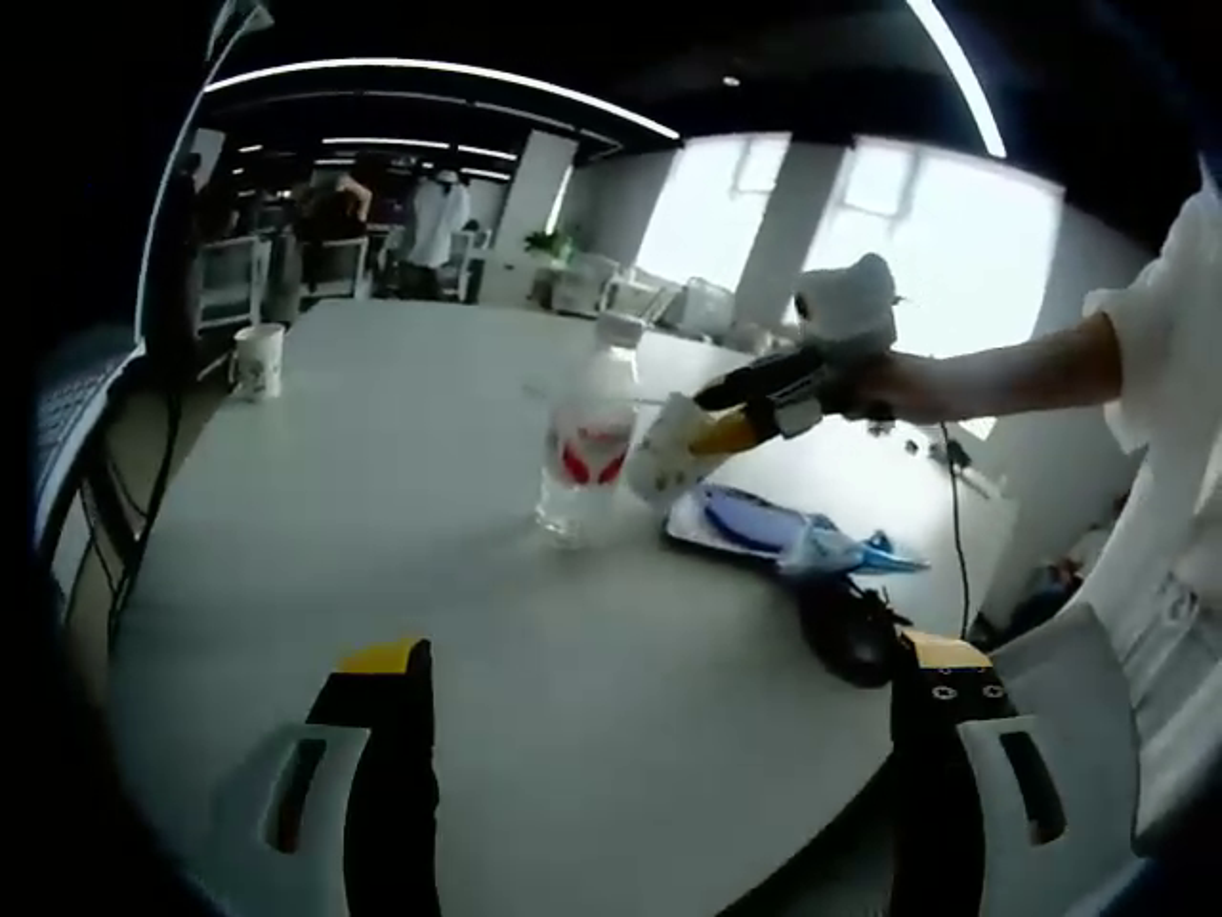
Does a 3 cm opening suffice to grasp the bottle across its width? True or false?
false
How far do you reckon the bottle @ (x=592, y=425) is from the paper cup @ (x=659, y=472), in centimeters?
approx. 7.9 cm
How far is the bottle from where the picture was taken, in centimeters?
approx. 25.6 cm
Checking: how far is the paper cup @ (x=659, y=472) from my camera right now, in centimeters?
approx. 31.5 cm
